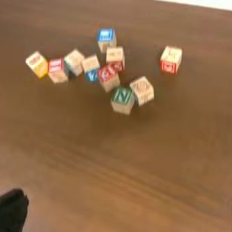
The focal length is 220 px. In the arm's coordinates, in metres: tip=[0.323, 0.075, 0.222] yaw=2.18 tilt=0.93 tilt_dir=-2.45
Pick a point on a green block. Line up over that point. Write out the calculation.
Green block: pixel (122, 98)
Spot straight below the gripper: (148, 228)
Error right in the picture ≈ -0.036 m
Error up in the picture ≈ 0.192 m
Picture right, in the arm's axes = (cos(yaw), sin(yaw)) = (cos(2.18), sin(2.18)) = (-0.572, 0.820)
Picture up, in the arm's axes = (-sin(yaw), cos(yaw)) = (-0.820, -0.572)
Move = error right · picture right + error up · picture up = -0.036 · (-0.572, 0.820) + 0.192 · (-0.820, -0.572) = (-0.137, -0.139) m
New position = tip + move = (0.323, 0.075) + (-0.137, -0.139) = (0.186, -0.064) m
Length of the move = √((-0.137)² + (-0.139)²) = 0.195 m
Lined up already (within 0.02 m)? 0.195 ≥ 0.02, so no
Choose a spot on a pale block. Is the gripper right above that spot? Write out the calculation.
Pale block: pixel (170, 60)
Spot straight below the gripper: (148, 228)
Error right in the picture ≈ 0.048 m
Error up in the picture ≈ 0.264 m
Picture right, in the arm's axes = (cos(yaw), sin(yaw)) = (cos(2.18), sin(2.18)) = (-0.572, 0.820)
Picture up, in the arm's axes = (-sin(yaw), cos(yaw)) = (-0.820, -0.572)
Move = error right · picture right + error up · picture up = 0.048 · (-0.572, 0.820) + 0.264 · (-0.820, -0.572) = (-0.244, -0.112) m
New position = tip + move = (0.323, 0.075) + (-0.244, -0.112) = (0.079, -0.037) m
Length of the move = √((-0.244)² + (-0.112)²) = 0.268 m
Lined up (within 0.02 m)? 0.268 ≥ 0.02, so no
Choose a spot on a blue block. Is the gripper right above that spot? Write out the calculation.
Blue block: pixel (106, 35)
Spot straight below the gripper: (148, 228)
Error right in the picture ≈ -0.071 m
Error up in the picture ≈ 0.339 m
Picture right, in the arm's axes = (cos(yaw), sin(yaw)) = (cos(2.18), sin(2.18)) = (-0.572, 0.820)
Picture up, in the arm's axes = (-sin(yaw), cos(yaw)) = (-0.820, -0.572)
Move = error right · picture right + error up · picture up = -0.071 · (-0.572, 0.820) + 0.339 · (-0.820, -0.572) = (-0.237, -0.252) m
New position = tip + move = (0.323, 0.075) + (-0.237, -0.252) = (0.086, -0.177) m
Length of the move = √((-0.237)² + (-0.252)²) = 0.346 m
Lined up (within 0.02 m)? 0.346 ≥ 0.02, so no
